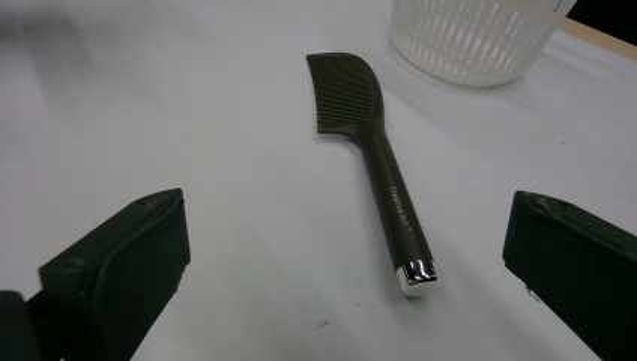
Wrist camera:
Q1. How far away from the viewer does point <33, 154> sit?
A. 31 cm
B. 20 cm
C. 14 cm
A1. B. 20 cm

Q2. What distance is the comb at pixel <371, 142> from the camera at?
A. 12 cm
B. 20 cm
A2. B. 20 cm

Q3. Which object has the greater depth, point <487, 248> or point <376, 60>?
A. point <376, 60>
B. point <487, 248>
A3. A. point <376, 60>

